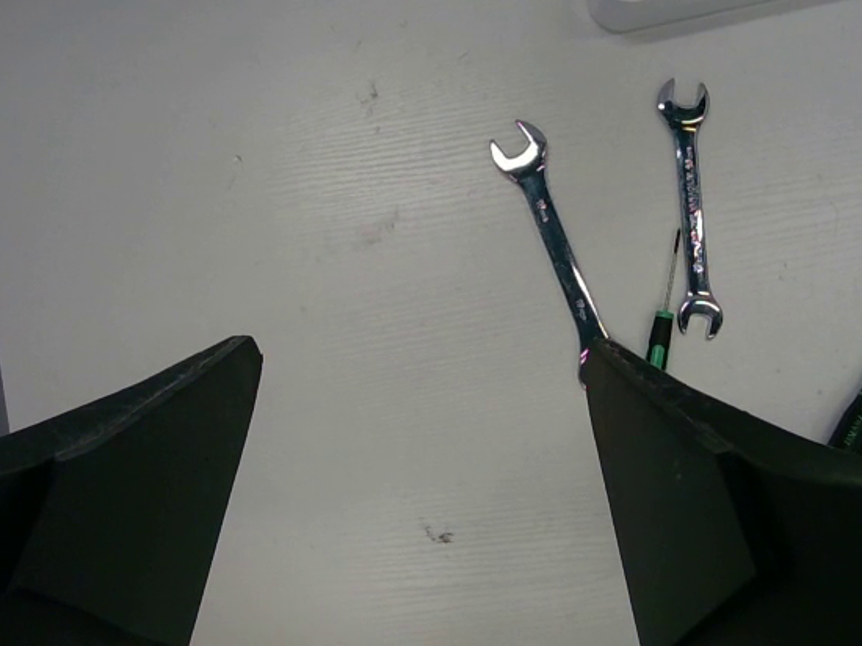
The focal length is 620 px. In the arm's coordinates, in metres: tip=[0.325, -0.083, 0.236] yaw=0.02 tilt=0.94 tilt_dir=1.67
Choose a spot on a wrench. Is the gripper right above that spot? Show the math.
Wrench: at (684, 119)
Going straight down, the gripper lands at: (473, 329)
Error right in the image ≈ 0.122 m
Error up in the image ≈ 0.122 m
Image right, in the arm's axes = (cos(yaw), sin(yaw)) = (cos(0.02), sin(0.02)) = (1.000, 0.020)
Image up, in the arm's axes = (-sin(yaw), cos(yaw)) = (-0.020, 1.000)
Move = error right × image right + error up × image up = 0.122 × (1.000, 0.020) + 0.122 × (-0.020, 1.000) = (0.120, 0.124) m
New position = tip + move = (0.325, -0.083) + (0.120, 0.124) = (0.445, 0.041) m
Length of the move = √(0.120² + 0.124²) = 0.173 m
Lined up (within 0.02 m)? 0.173 ≥ 0.02, so no
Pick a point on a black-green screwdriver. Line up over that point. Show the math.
Black-green screwdriver: at (861, 420)
Going straight down, the gripper lands at: (473, 329)
Error right in the image ≈ 0.213 m
Error up in the image ≈ -0.048 m
Image right, in the arm's axes = (cos(yaw), sin(yaw)) = (cos(0.02), sin(0.02)) = (1.000, 0.020)
Image up, in the arm's axes = (-sin(yaw), cos(yaw)) = (-0.020, 1.000)
Move = error right × image right + error up × image up = 0.213 × (1.000, 0.020) + (-0.048) × (-0.020, 1.000) = (0.214, -0.044) m
New position = tip + move = (0.325, -0.083) + (0.214, -0.044) = (0.539, -0.127) m
Length of the move = √(0.214² + (-0.044)²) = 0.218 m
Already lined up (within 0.02 m)? 0.218 ≥ 0.02, so no
